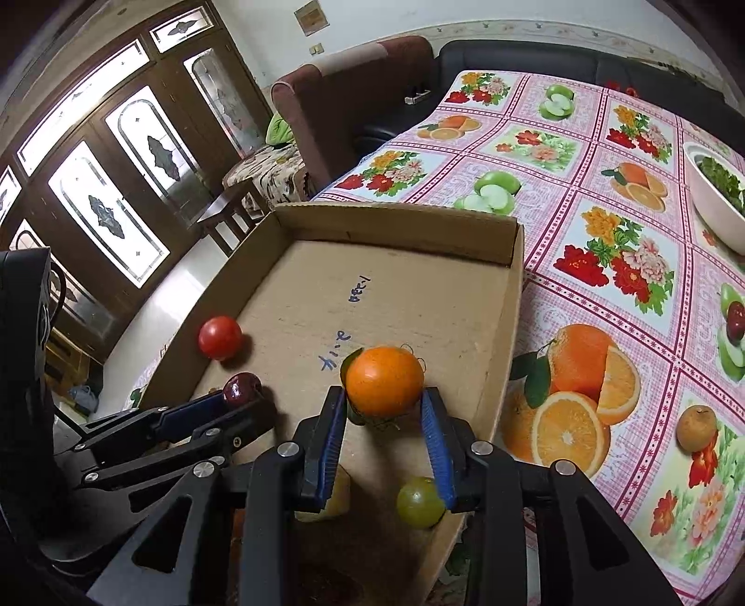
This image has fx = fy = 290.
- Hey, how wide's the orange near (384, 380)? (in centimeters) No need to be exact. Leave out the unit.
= 3
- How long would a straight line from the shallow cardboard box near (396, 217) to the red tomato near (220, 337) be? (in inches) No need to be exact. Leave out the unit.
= 6
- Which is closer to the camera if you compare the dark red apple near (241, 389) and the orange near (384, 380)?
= orange
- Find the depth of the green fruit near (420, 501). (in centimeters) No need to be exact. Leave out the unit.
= 10
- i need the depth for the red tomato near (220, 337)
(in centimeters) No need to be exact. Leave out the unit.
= 17
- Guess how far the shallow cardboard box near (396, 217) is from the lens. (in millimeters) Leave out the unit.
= 188
